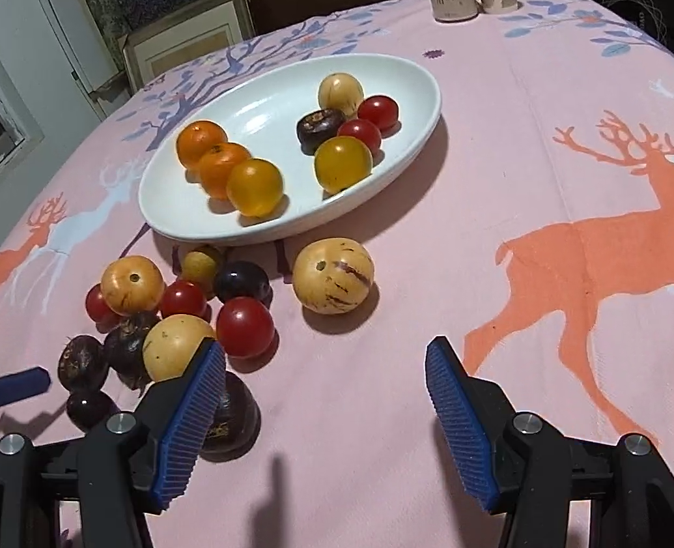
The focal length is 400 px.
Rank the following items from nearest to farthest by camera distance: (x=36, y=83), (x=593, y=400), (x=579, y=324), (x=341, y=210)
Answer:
(x=593, y=400) < (x=579, y=324) < (x=341, y=210) < (x=36, y=83)

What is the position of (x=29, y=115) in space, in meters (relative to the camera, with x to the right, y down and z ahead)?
(-1.169, -0.578, 1.100)

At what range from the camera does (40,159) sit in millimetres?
1178

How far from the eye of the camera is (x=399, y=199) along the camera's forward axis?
0.253 meters

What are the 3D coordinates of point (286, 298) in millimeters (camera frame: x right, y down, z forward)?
(-28, 14, 227)

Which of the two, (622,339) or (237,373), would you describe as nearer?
(622,339)

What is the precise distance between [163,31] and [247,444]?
5.506 feet

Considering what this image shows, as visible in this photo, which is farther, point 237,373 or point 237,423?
point 237,373

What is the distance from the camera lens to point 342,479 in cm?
15.0

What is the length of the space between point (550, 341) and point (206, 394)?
0.143 metres

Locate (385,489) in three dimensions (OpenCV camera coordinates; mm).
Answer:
(20, 86, 142)

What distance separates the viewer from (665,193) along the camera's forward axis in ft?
0.596

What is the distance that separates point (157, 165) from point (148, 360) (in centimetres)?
21.4

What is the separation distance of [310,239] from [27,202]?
4.810ft

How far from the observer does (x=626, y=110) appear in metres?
0.236

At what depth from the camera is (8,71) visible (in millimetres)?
958

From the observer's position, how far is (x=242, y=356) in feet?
0.638

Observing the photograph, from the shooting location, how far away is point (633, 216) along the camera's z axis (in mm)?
183

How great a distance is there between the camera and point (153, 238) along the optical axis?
309 mm

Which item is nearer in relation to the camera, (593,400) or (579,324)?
(593,400)

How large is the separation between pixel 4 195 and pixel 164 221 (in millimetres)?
1333

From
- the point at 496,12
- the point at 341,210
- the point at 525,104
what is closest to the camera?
the point at 341,210

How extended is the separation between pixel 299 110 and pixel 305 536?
1.157 feet
